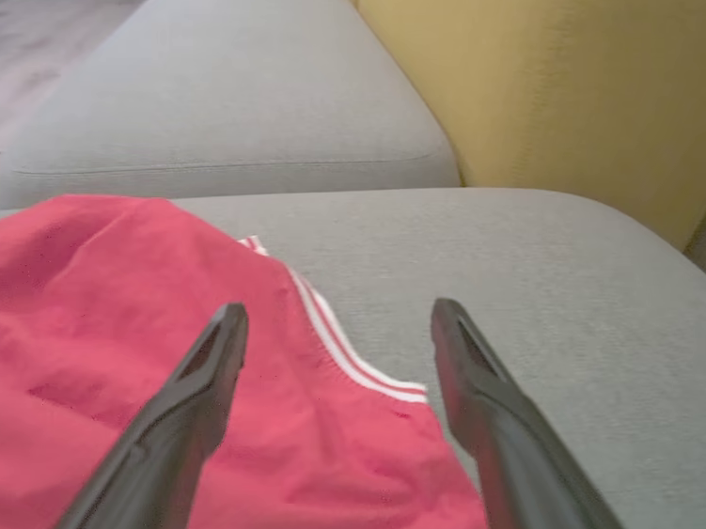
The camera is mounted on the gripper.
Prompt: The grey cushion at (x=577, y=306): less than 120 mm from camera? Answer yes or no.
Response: No.

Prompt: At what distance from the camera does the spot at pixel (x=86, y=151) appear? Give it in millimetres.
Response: 505 mm.

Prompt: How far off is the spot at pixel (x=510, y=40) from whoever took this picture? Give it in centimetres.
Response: 50.8 cm.

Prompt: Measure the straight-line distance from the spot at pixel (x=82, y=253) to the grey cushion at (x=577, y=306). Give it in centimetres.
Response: 29.5 cm.

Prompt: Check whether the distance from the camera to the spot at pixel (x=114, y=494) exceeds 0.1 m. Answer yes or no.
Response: No.

